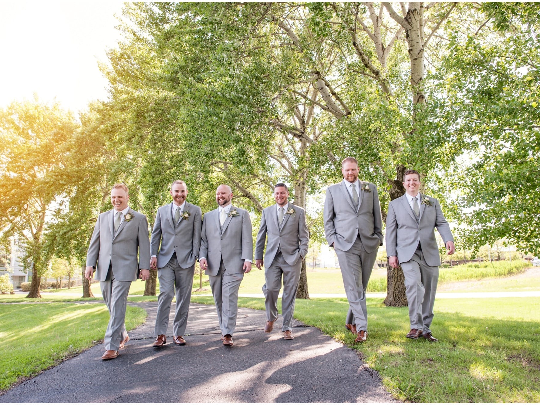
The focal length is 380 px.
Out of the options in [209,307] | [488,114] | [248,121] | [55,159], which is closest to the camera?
[488,114]

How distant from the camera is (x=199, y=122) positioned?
11.5 meters

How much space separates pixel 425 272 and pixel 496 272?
94.4 ft

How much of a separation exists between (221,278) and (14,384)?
2.98 m

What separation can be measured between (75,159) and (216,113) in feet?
49.8

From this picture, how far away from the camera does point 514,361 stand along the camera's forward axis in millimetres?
4290

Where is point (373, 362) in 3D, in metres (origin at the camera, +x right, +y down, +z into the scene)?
(1.18, 1.82, 4.32)

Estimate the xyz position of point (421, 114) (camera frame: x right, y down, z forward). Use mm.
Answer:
(3247, -1885, 8109)

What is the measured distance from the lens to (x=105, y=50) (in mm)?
22837

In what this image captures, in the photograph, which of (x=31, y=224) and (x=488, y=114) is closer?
(x=488, y=114)

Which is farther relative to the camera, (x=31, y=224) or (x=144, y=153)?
(x=31, y=224)

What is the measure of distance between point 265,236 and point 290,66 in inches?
245

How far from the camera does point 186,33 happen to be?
39.8 ft

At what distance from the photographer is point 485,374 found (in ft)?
12.5

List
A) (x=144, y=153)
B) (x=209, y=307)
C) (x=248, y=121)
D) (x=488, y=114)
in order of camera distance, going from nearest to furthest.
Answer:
1. (x=488, y=114)
2. (x=248, y=121)
3. (x=209, y=307)
4. (x=144, y=153)

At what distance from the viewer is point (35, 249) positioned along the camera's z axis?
2330cm

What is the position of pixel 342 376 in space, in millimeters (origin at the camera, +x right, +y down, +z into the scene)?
(767, 1832, 3998)

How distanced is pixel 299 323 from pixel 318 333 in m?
1.27

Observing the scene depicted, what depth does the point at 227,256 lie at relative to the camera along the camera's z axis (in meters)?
6.20

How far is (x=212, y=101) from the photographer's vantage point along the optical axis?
11145 mm

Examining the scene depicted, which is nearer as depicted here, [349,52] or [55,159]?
[349,52]

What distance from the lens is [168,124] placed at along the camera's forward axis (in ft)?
54.2

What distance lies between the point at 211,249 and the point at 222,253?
0.73ft
